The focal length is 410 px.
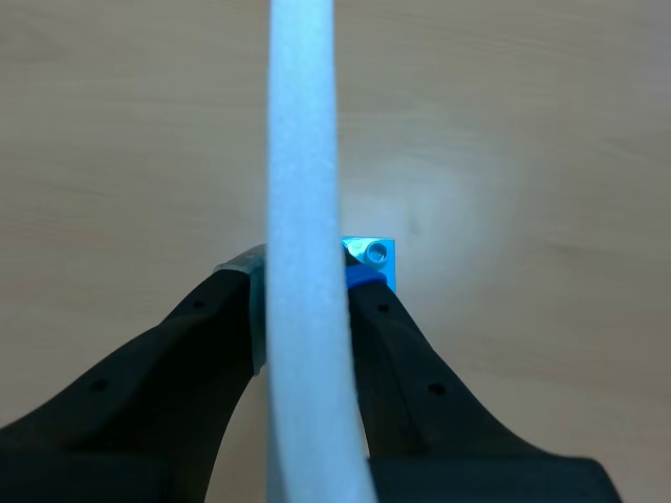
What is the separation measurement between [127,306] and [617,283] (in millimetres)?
264

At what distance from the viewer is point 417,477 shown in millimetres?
47

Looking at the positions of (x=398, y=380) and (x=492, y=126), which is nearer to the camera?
(x=398, y=380)

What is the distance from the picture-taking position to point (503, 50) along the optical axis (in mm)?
294

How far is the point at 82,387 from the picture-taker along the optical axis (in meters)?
0.063

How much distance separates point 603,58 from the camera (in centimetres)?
30.5

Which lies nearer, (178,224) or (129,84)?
(178,224)

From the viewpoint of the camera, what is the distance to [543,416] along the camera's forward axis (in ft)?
0.657

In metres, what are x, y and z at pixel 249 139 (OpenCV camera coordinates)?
(-0.054, -0.063, 0.237)

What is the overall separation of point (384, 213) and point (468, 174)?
6.1 cm

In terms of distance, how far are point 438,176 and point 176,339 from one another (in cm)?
20.1

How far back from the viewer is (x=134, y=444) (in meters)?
0.062

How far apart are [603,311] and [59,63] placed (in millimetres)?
346

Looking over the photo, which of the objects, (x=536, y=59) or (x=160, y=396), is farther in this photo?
(x=536, y=59)

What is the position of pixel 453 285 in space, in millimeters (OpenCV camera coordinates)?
(60, 19, 220)

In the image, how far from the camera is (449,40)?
290 millimetres

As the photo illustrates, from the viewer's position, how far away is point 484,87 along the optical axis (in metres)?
0.277
